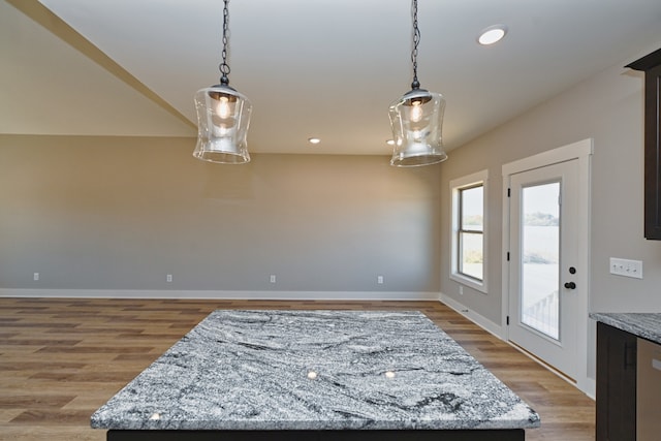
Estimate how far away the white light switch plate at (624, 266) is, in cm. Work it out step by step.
Opposite edges: (609, 266), (643, 270)
Real span: about 24.3 cm
Span in the image = sqrt((643 - 609)^2 + (270 - 266)^2) = 34 px
Focal length: about 310 px
Depth = focal length * real span / span in the image = 310 * 24.3 / 34 = 221.6 cm
